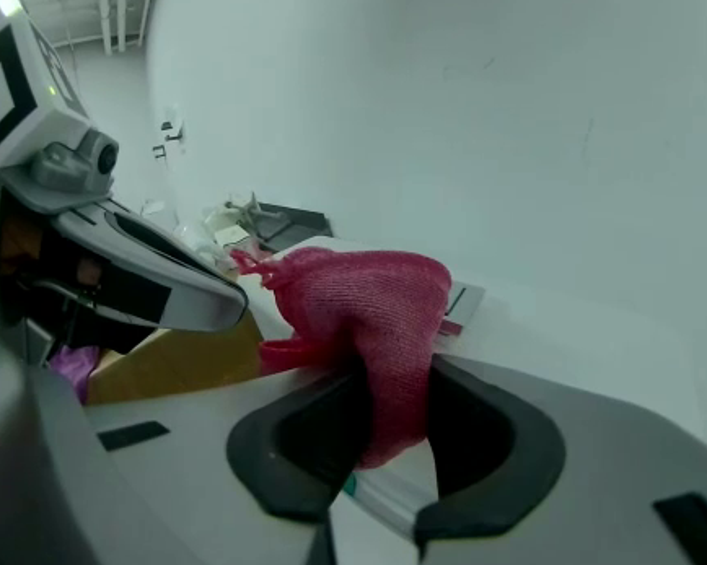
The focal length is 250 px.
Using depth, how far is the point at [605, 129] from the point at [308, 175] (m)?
Approximately 0.451 m.
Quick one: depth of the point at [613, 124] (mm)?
Close to 104 mm.
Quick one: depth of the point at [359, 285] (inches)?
Somewhere near 3.9 in.
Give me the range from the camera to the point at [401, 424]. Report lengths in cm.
That's 9.5 cm.
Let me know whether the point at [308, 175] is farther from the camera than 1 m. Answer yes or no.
no
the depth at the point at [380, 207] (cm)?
About 35.0 cm from the camera.
